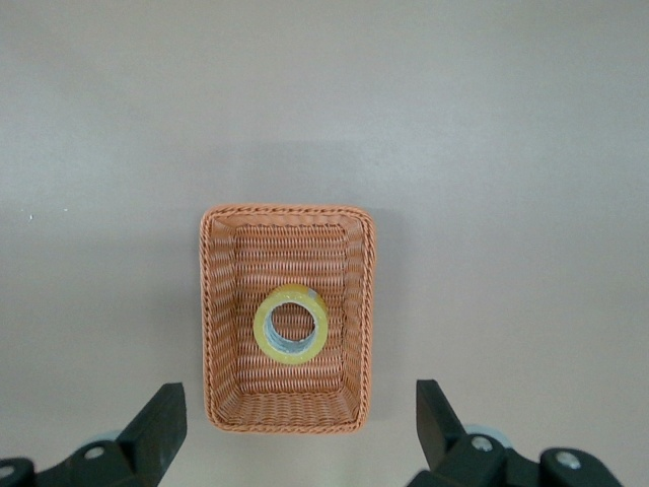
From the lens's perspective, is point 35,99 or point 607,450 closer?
point 35,99

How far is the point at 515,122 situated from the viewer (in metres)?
0.572

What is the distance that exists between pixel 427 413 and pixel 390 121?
19.99 inches

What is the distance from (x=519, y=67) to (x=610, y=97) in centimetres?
14.1

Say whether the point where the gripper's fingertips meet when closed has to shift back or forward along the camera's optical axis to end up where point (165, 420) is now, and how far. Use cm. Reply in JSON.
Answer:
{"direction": "back", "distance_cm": 3.2}

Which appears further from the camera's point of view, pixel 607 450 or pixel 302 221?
pixel 607 450

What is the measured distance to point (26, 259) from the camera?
60.4 cm

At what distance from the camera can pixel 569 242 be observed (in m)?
0.595

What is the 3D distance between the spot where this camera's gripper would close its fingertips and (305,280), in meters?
0.444

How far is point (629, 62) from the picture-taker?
55.9 centimetres

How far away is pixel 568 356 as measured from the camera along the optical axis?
618 mm

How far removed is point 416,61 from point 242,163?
0.293 m

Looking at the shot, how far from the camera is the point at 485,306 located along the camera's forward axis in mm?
609

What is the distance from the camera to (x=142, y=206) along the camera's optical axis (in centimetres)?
59.3

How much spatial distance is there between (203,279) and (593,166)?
0.596 m

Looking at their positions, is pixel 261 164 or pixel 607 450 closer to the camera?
pixel 261 164

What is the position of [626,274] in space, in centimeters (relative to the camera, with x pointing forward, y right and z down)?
(59.9, 46.1, 4.5)

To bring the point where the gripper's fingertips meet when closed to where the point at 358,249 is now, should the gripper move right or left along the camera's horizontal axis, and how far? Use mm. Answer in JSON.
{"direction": "right", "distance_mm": 56}

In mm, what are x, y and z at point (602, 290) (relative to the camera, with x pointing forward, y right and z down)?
(603, 428, 71)

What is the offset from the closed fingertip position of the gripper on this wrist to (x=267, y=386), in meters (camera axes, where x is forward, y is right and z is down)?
(0.467, -0.086, 0.167)

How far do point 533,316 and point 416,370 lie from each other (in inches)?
7.98

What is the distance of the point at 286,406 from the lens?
615mm

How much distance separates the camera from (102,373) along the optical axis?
624 millimetres

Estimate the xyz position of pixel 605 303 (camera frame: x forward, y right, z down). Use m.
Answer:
(0.606, 0.435, 0.092)

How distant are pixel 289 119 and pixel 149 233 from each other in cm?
27.5
